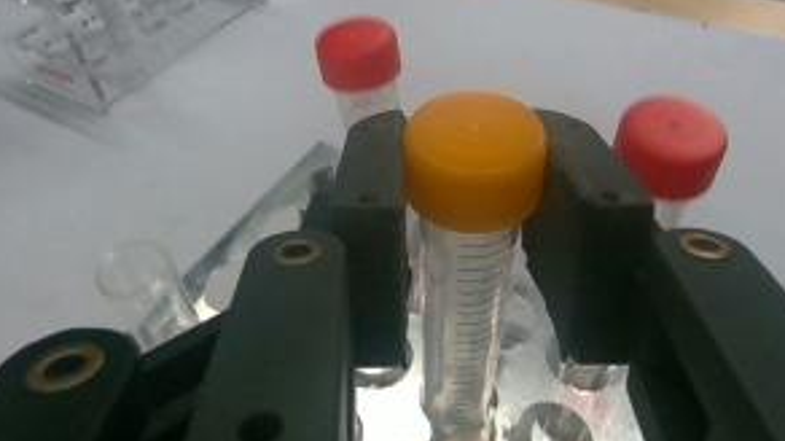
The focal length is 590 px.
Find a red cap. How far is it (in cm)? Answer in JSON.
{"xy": [358, 55], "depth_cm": 14.2}
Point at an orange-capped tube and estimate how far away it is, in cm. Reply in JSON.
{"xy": [474, 133], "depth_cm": 9.3}
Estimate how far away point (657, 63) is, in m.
0.371
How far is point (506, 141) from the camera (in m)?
0.092
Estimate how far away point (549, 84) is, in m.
0.357
